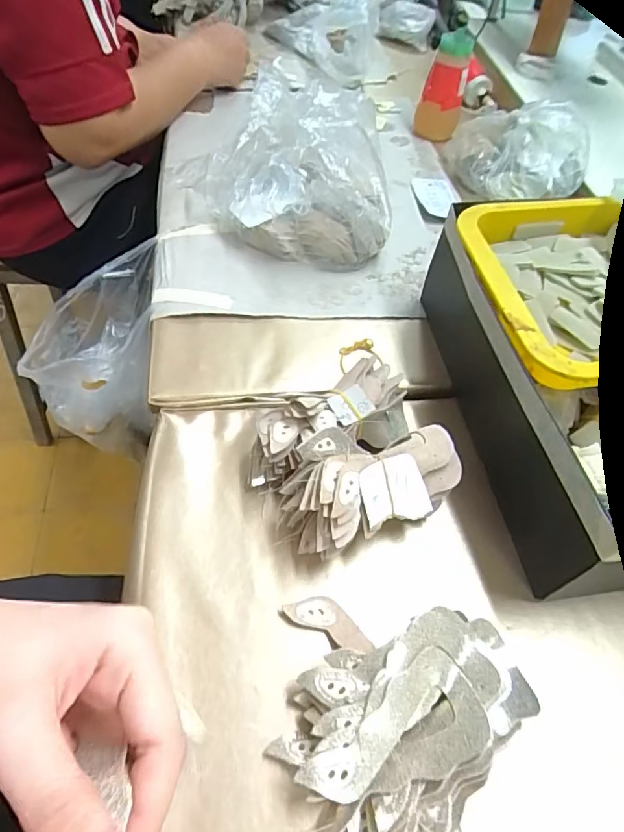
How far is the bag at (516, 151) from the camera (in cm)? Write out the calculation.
Opposite edges: (442, 155), (589, 149)
Actual span ≈ 19.3 cm
Span in pixels = √((589 - 442)² + (155 - 149)²) = 147 px
Focal length ≈ 510 px
Depth = focal length · actual span / span in pixels = 510 · 19.3 / 147 = 67.0 cm
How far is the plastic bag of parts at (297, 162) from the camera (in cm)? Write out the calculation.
Opposite edges: (243, 122), (388, 238)
Actual span ≈ 21.5 cm
Span in pixels = √((388 - 243)² + (238 - 122)²) = 186 px
Depth = focal length · actual span / span in pixels = 510 · 21.5 / 186 = 59.0 cm
